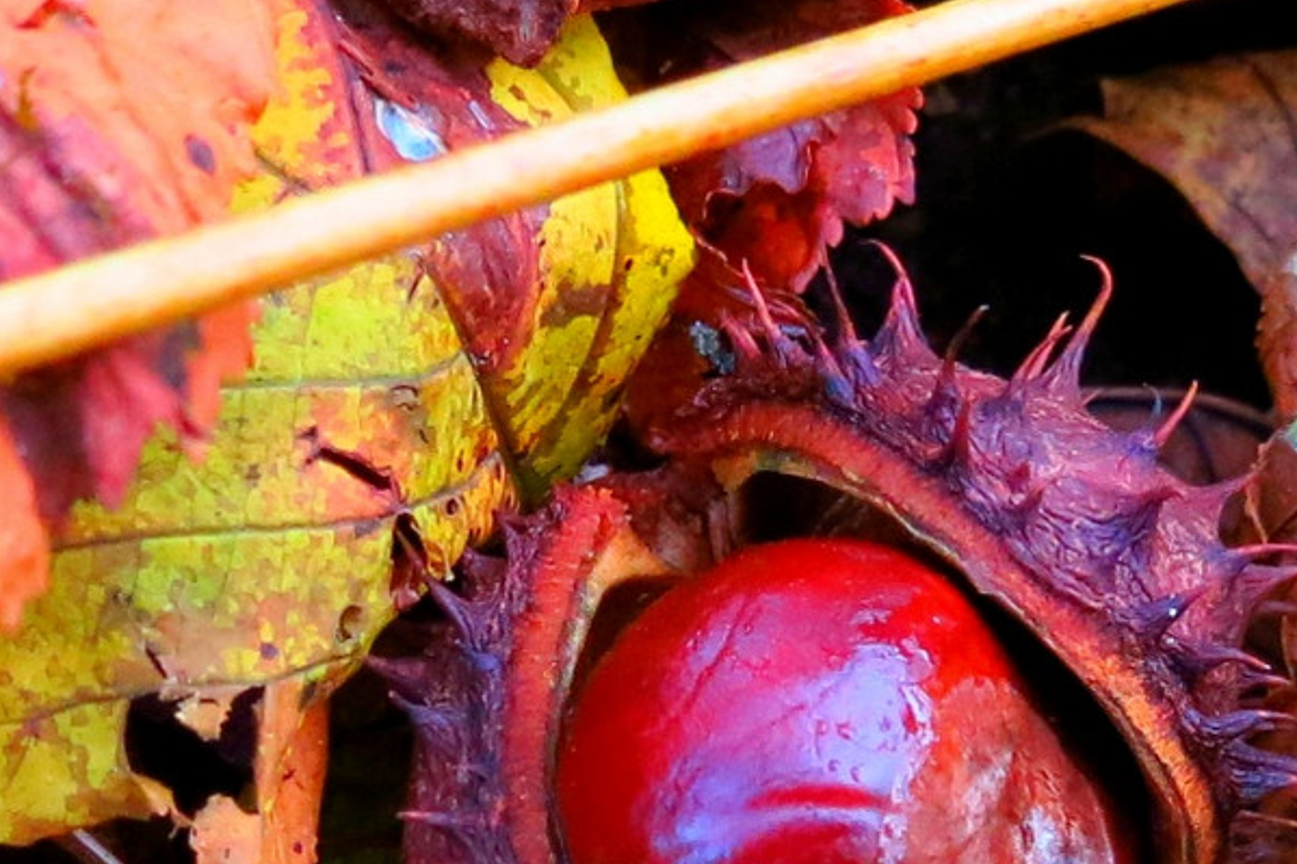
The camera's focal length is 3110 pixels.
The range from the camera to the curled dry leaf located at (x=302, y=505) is 16 centimeters.
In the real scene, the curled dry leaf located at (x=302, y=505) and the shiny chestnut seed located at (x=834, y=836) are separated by 3 centimeters, point to point.
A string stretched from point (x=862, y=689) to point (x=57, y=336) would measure 5 centimeters.
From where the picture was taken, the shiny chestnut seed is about 16 centimeters away.
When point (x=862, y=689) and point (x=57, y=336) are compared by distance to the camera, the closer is point (x=57, y=336).
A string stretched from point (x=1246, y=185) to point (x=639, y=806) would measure 6 centimeters.
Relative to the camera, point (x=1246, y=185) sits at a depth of 20 centimeters.
